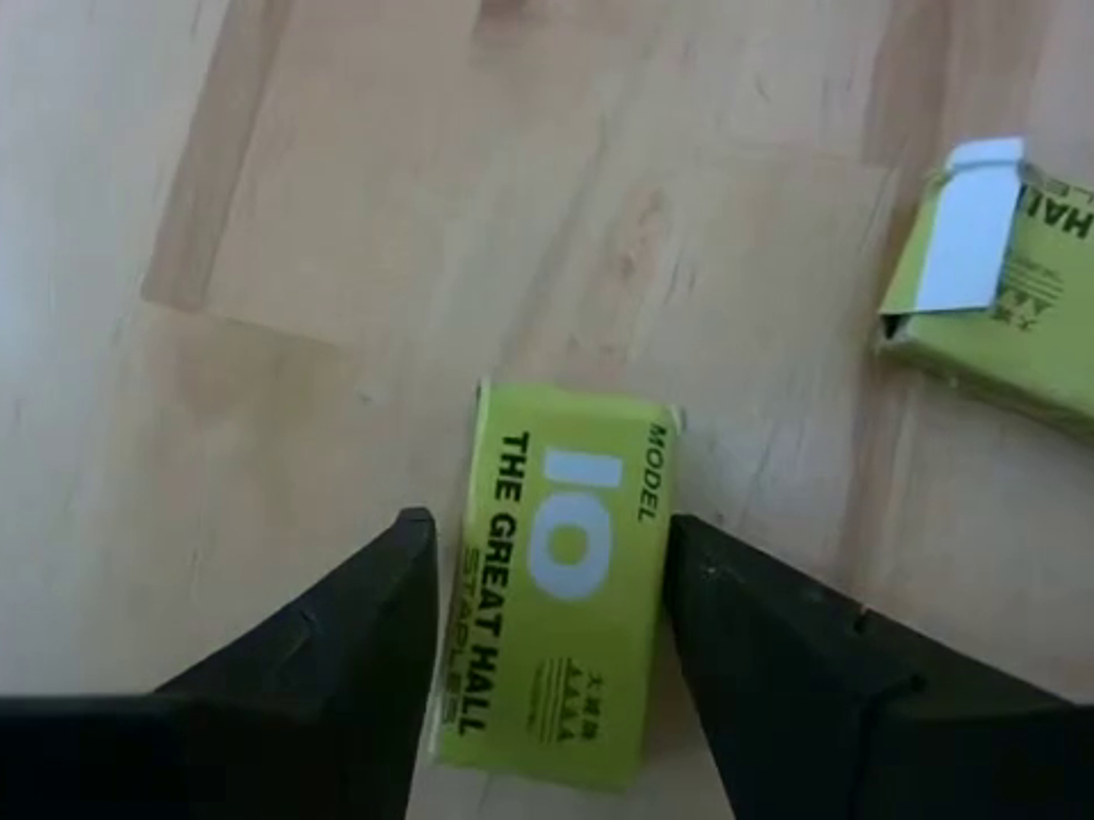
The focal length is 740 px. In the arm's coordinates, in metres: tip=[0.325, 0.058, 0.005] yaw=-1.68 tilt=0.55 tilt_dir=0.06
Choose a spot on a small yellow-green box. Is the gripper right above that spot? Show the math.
Small yellow-green box: pixel (554, 579)
Going straight down, the gripper lands at: (555, 545)
Offset right in the picture ≈ 0.000 m
Offset up in the picture ≈ -0.005 m
Picture right, in the arm's axes = (cos(yaw), sin(yaw)) = (cos(-1.68), sin(-1.68)) = (-0.109, -0.994)
Picture up, in the arm's axes = (-sin(yaw), cos(yaw)) = (0.994, -0.109)
Move = offset right × picture right + offset up × picture up = 0.000 × (-0.109, -0.994) + (-0.005) × (0.994, -0.109) = (-0.005, 0.001) m
New position = tip + move = (0.325, 0.058) + (-0.005, 0.001) = (0.320, 0.059) m
Distance to move = √((-0.005)² + 0.001²) = 0.005 m
Lined up (within 0.02 m)? 0.005 < 0.02, so yes
